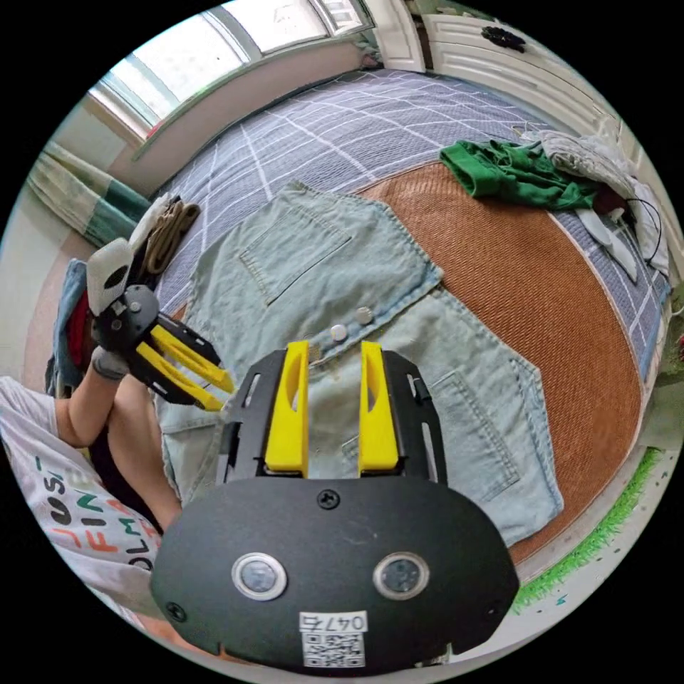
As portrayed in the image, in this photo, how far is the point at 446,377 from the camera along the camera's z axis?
0.217m

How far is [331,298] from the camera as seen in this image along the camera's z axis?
27.3 centimetres

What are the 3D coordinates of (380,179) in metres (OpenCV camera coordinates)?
(0.075, -0.348, 0.324)

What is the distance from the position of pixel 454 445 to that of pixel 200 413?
0.411m

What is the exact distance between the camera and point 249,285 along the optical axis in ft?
1.083

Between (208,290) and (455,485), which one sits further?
(208,290)

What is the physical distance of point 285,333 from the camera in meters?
0.280

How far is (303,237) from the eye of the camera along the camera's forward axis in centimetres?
31.7

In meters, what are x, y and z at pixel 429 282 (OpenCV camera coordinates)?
(0.116, -0.088, 0.250)

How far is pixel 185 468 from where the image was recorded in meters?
0.303

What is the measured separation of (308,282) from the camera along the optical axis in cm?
28.8

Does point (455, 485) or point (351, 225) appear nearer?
point (455, 485)

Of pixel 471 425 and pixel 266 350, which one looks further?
pixel 266 350

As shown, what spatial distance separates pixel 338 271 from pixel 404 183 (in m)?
0.251

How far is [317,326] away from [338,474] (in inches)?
7.79

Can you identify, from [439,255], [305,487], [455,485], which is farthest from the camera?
[439,255]

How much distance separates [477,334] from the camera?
8.50 inches

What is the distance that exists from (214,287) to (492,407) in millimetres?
513

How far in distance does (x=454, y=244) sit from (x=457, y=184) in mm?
162

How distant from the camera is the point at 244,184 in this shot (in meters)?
0.466

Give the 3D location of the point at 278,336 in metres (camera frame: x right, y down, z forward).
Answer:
(-0.095, -0.015, 0.281)

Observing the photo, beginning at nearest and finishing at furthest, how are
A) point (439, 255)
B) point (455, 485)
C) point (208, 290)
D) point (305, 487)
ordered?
1. point (305, 487)
2. point (455, 485)
3. point (439, 255)
4. point (208, 290)
